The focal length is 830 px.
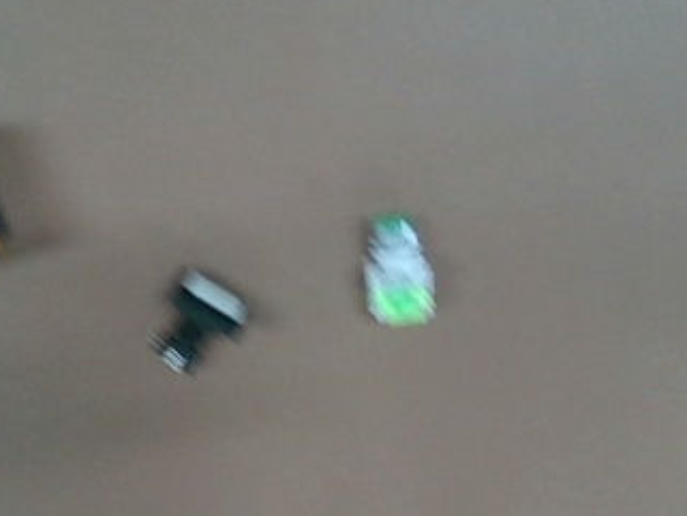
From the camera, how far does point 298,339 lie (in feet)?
1.859

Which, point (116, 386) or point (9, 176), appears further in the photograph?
point (116, 386)

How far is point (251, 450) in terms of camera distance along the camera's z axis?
0.585m

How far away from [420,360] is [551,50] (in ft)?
0.702

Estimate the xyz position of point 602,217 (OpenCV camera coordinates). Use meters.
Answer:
(0.168, -0.025, 0.560)

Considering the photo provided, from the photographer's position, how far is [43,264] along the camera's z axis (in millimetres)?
542

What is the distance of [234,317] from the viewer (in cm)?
53.2

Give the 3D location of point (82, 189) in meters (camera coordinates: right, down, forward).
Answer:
(-0.168, -0.043, 0.532)

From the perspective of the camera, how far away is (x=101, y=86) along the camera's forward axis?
517 millimetres

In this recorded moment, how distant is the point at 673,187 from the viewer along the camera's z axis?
55.8 cm

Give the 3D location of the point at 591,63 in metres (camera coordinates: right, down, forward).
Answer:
(0.151, -0.117, 0.536)

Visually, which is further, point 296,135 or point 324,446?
point 324,446

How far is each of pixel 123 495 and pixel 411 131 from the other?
329 mm

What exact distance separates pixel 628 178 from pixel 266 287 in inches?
9.62

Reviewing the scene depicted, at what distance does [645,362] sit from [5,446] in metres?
0.458

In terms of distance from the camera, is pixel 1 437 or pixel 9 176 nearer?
pixel 9 176

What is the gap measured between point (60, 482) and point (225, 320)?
0.188m

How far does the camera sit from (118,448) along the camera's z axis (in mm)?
578

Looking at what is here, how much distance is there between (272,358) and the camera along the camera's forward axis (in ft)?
1.866

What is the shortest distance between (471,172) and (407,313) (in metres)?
0.099

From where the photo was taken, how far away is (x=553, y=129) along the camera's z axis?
0.544 meters
